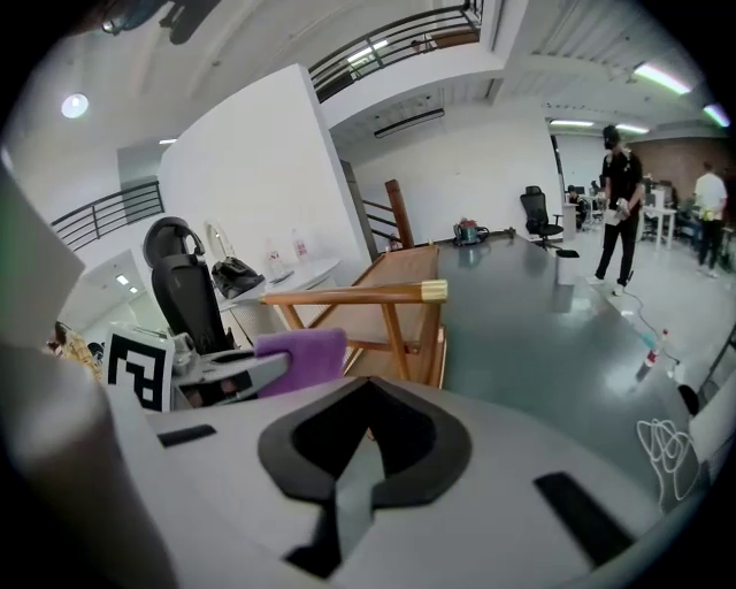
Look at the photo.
Which is nearer in depth, the point at [415, 138] or the cloth at [300, 357]? Answer in a sentence.
Weighing the point at [415, 138] against the cloth at [300, 357] for camera distance, the nearer is the cloth at [300, 357].
Which is nearer in depth, the cart at [397, 275] or the point at [276, 214]? Answer in a sentence.
Weighing the cart at [397, 275] against the point at [276, 214] for camera distance, the nearer is the cart at [397, 275].
Which is nearer in depth, the point at [316, 235] or the point at [389, 208]? Answer in a sentence.
Weighing the point at [316, 235] against the point at [389, 208] for camera distance, the nearer is the point at [316, 235].
